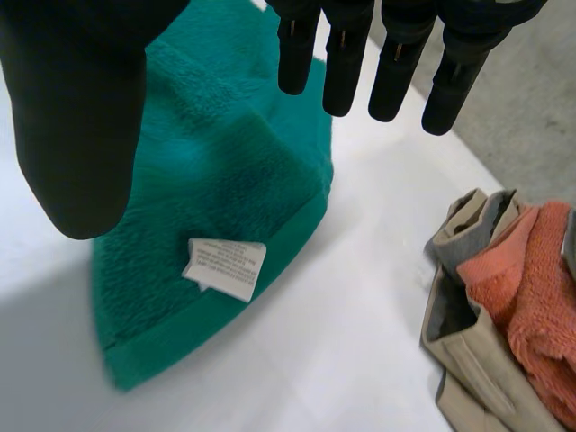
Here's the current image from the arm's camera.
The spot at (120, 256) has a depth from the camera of 16 centimetres.
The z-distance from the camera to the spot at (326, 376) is 19 centimetres.
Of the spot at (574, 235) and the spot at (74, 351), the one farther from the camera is the spot at (574, 235).
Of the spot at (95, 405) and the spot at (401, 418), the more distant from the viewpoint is the spot at (401, 418).
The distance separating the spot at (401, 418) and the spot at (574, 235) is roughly 20 centimetres.
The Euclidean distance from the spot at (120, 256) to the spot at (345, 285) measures 14 centimetres.
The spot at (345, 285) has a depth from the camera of 24 centimetres.
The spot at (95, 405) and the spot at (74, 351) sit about 2 centimetres from each other.
